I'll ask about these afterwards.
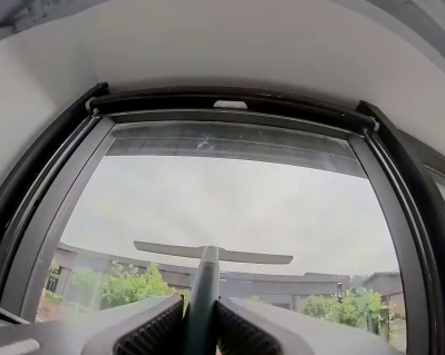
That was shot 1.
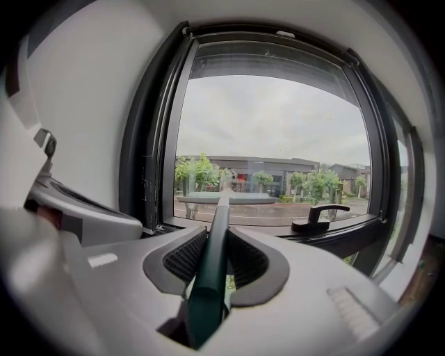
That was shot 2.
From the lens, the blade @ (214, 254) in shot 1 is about 14.7 cm away.
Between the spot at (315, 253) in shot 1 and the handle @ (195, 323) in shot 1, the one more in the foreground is the handle @ (195, 323) in shot 1.
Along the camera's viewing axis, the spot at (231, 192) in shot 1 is 37.1 cm out.
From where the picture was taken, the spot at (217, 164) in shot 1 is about 41.9 cm away.
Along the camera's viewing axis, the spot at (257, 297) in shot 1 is 23.5 cm out.
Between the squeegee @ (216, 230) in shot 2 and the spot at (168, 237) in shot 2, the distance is 5.1 cm.
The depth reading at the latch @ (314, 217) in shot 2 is 19.8 cm.
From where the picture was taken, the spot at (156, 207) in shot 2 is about 21.5 cm away.
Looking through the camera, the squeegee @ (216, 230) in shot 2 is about 10.3 cm away.
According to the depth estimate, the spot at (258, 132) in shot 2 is 30.1 cm from the camera.
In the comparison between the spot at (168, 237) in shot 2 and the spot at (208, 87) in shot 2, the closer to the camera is the spot at (168, 237) in shot 2.
